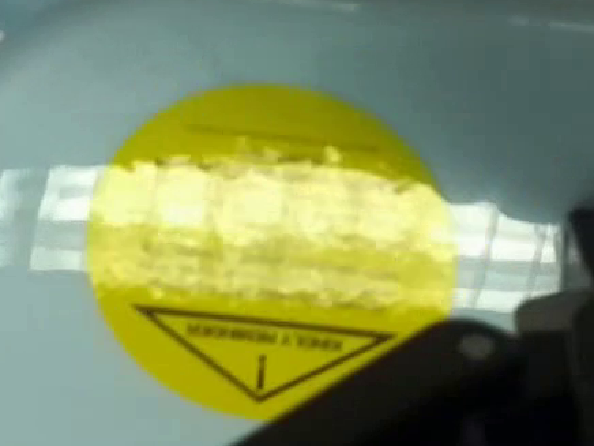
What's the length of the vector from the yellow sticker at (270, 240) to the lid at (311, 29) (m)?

0.038 m.

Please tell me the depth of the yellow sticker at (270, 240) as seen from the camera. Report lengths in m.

0.175 m.

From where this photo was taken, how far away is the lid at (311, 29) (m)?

0.158 m.

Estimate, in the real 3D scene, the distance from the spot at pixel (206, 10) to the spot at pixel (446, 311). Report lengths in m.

0.067 m.

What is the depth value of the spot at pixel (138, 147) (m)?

0.170 m.

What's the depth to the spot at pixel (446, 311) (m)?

0.178 m.

